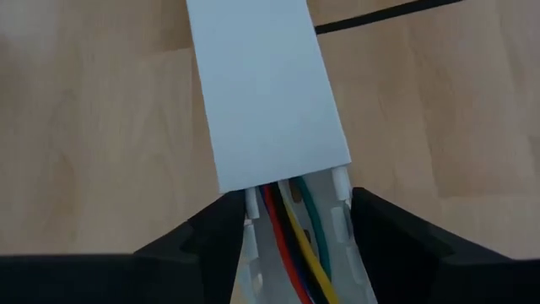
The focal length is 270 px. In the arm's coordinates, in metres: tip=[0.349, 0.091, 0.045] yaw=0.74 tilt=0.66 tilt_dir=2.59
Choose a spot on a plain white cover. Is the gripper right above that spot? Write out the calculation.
Plain white cover: pixel (278, 136)
Spot straight below the gripper: (307, 208)
Offset right in the picture ~ -0.005 m
Offset up in the picture ~ 0.022 m
Picture right, in the arm's axes = (cos(yaw), sin(yaw)) = (cos(0.74), sin(0.74)) = (0.738, 0.674)
Picture up, in the arm's axes = (-sin(yaw), cos(yaw)) = (-0.674, 0.738)
Move = offset right * picture right + offset up * picture up = -0.005 * (0.738, 0.674) + 0.022 * (-0.674, 0.738) = (-0.019, 0.013) m
Target = tip + move = (0.349, 0.091) + (-0.019, 0.013) = (0.330, 0.104) m
Distance to move = sqrt((-0.019)**2 + 0.013**2) = 0.023 m
Lined up (within 0.02 m)? 0.023 >= 0.02, so no
